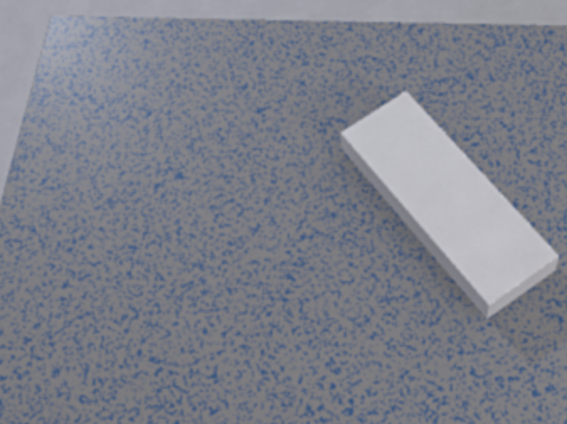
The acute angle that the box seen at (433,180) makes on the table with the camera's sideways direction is 56°.
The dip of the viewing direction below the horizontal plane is 61°.
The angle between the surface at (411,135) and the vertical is 90°.
